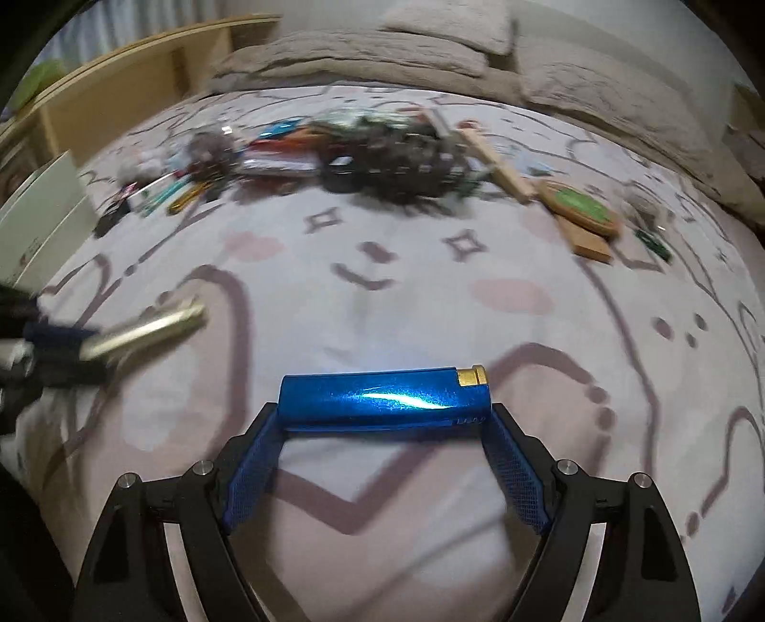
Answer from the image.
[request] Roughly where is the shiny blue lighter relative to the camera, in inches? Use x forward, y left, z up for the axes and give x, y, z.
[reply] (4.1, -0.9, -1.0)
